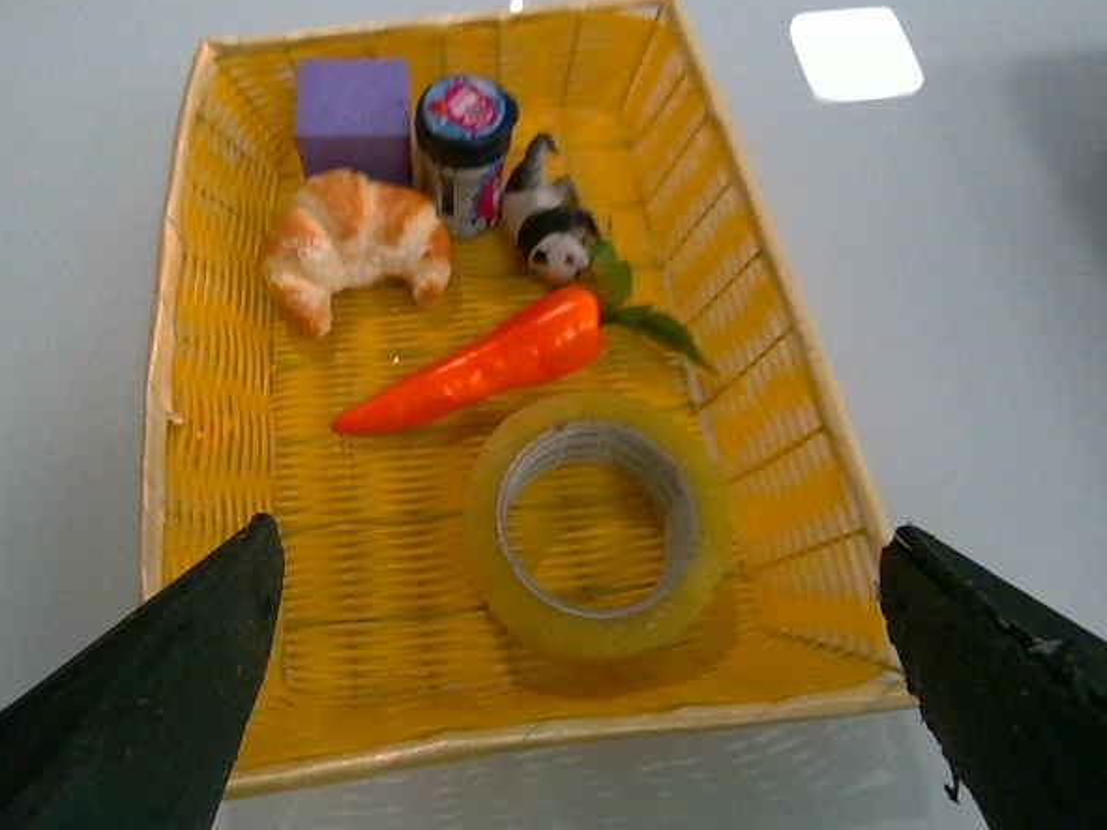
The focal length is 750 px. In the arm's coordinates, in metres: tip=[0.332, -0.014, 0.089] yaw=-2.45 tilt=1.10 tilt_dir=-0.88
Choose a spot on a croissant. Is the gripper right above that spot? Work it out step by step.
Croissant: pixel (351, 229)
Spot straight below the gripper: (514, 740)
Gap right in the image ≈ -0.082 m
Gap up in the image ≈ 0.229 m
Image right, in the arm's axes = (cos(yaw), sin(yaw)) = (cos(-2.45), sin(-2.45)) = (-0.770, -0.638)
Image up, in the arm's axes = (-sin(yaw), cos(yaw)) = (0.638, -0.770)
Move = gap right × image right + gap up × image up = -0.082 × (-0.770, -0.638) + 0.229 × (0.638, -0.770) = (0.209, -0.124) m
Goal = tip + move = (0.332, -0.014) + (0.209, -0.124) = (0.541, -0.138) m
Length of the move = √(0.209² + (-0.124)²) = 0.243 m
Lined up (within 0.02 m)? 0.243 ≥ 0.02, so no
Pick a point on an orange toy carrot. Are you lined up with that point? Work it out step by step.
Orange toy carrot: pixel (547, 341)
Spot straight below the gripper: (514, 740)
Gap right in the image ≈ 0.016 m
Gap up in the image ≈ 0.174 m
Image right, in the arm's axes = (cos(yaw), sin(yaw)) = (cos(-2.45), sin(-2.45)) = (-0.770, -0.638)
Image up, in the arm's axes = (-sin(yaw), cos(yaw)) = (0.638, -0.770)
Move = gap right × image right + gap up × image up = 0.016 × (-0.770, -0.638) + 0.174 × (0.638, -0.770) = (0.099, -0.144) m
Goal = tip + move = (0.332, -0.014) + (0.099, -0.144) = (0.431, -0.158) m
Length of the move = √(0.099² + (-0.144)²) = 0.175 m
Lined up (within 0.02 m)? 0.175 ≥ 0.02, so no
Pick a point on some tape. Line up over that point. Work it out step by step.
Tape: pixel (575, 428)
Spot straight below the gripper: (514, 740)
Gap right in the image ≈ 0.026 m
Gap up in the image ≈ 0.122 m
Image right, in the arm's axes = (cos(yaw), sin(yaw)) = (cos(-2.45), sin(-2.45)) = (-0.770, -0.638)
Image up, in the arm's axes = (-sin(yaw), cos(yaw)) = (0.638, -0.770)
Move = gap right × image right + gap up × image up = 0.026 × (-0.770, -0.638) + 0.122 × (0.638, -0.770) = (0.058, -0.111) m
Goal = tip + move = (0.332, -0.014) + (0.058, -0.111) = (0.390, -0.125) m
Length of the move = √(0.058² + (-0.111)²) = 0.125 m
Lined up to begin with (within 0.02 m)? 0.125 ≥ 0.02, so no
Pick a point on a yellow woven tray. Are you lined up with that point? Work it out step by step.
Yellow woven tray: pixel (392, 671)
Spot straight below the gripper: (514, 740)
Gap right in the image ≈ -0.049 m
Gap up in the image ≈ 0.034 m
Image right, in the arm's axes = (cos(yaw), sin(yaw)) = (cos(-2.45), sin(-2.45)) = (-0.770, -0.638)
Image up, in the arm's axes = (-sin(yaw), cos(yaw)) = (0.638, -0.770)
Move = gap right × image right + gap up × image up = -0.049 × (-0.770, -0.638) + 0.034 × (0.638, -0.770) = (0.059, 0.005) m
Goal = tip + move = (0.332, -0.014) + (0.059, 0.005) = (0.391, -0.009) m
Length of the move = √(0.059² + 0.005²) = 0.059 m
Lined up (within 0.02 m)? 0.059 ≥ 0.02, so no
